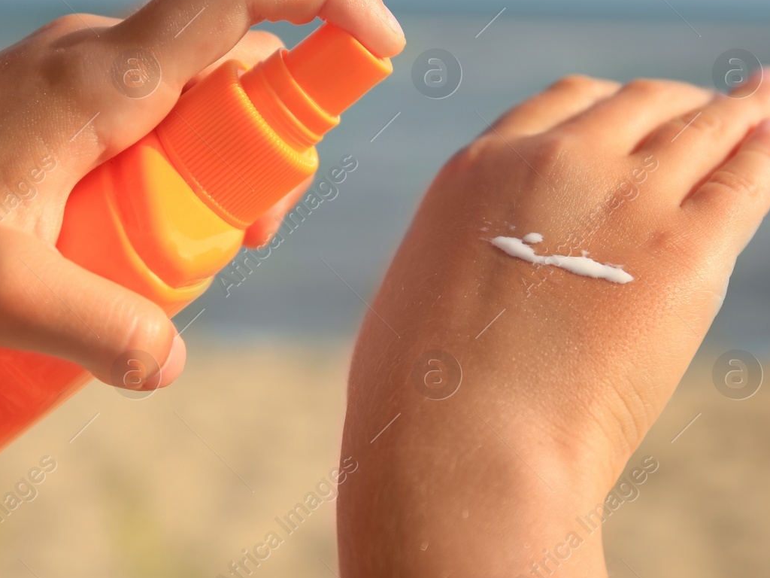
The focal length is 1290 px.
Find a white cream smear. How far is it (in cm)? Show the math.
Location: (560, 260)
Opposite edges: (490, 240), (631, 280)
Size in the image = sqrt((631 - 490)^2 + (280 - 240)^2) = 147 px
Actual size ≈ 3.2 cm
Distance from the camera = focal length * actual size / size in the image = 1290 * 3.2 / 147 = 28.1 cm
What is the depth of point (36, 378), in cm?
24.9
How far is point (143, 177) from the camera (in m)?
0.240
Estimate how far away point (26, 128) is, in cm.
23.7
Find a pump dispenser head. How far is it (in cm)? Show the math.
Location: (265, 122)
Opposite edges: (188, 180), (364, 47)
Size in the image = sqrt((364 - 188)^2 + (180 - 47)^2) = 221 px
Actual size ≈ 4.2 cm
Distance from the camera = focal length * actual size / size in the image = 1290 * 4.2 / 221 = 24.5 cm
